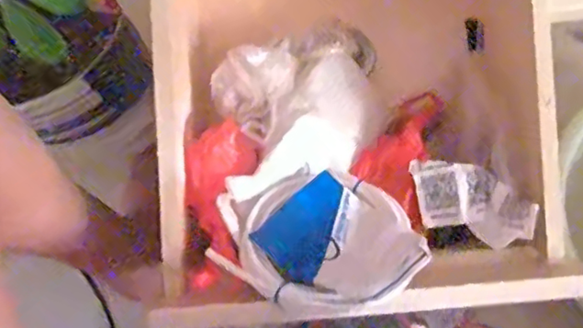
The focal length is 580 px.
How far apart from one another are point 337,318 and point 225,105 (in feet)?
0.760

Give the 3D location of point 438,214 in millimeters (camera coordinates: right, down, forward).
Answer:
(140, 48, 549)

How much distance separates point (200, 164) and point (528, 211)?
30.7 centimetres

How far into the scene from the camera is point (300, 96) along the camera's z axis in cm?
59.1

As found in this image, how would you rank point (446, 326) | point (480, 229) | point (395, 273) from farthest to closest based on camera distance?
point (446, 326)
point (480, 229)
point (395, 273)

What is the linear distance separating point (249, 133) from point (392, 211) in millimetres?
158

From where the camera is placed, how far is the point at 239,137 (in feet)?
1.872

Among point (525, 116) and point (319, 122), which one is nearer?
point (525, 116)

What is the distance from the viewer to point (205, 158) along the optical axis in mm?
570

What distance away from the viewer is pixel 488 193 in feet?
1.748

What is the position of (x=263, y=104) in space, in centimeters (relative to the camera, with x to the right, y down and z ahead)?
(-2.7, -5.9, 57.7)

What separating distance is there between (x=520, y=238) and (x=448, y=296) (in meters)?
0.086

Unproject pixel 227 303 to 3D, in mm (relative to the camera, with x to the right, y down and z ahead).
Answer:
(-52, 115, 507)

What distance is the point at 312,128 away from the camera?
577 mm

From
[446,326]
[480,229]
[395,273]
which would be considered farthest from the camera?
[446,326]

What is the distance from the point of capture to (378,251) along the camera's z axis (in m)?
0.501

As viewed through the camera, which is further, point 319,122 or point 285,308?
point 319,122

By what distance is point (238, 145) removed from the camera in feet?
1.867

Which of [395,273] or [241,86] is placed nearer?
[395,273]

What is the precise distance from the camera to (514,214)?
0.516m

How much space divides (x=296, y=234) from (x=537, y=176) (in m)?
0.224

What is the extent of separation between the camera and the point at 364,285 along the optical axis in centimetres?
47.7

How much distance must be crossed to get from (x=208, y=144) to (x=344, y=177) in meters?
0.134
